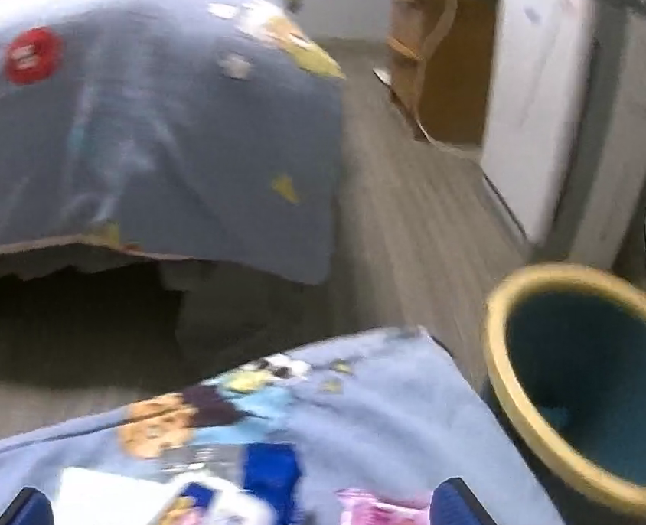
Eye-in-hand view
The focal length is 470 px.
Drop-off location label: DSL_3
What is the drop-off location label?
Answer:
The drop-off location label is DSL_3.
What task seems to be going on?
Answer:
Possibly clearing items into a bin
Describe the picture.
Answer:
A slightly blurry view of a room shows cartoon-patterned blue and grey fabric surfaces, a few small packets, and an open bin on a wood-look floor.
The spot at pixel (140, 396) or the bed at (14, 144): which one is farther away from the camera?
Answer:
spot at pixel (140, 396)
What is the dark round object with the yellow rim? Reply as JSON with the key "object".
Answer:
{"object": "bin"}
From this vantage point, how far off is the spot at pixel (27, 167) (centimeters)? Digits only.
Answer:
48.3
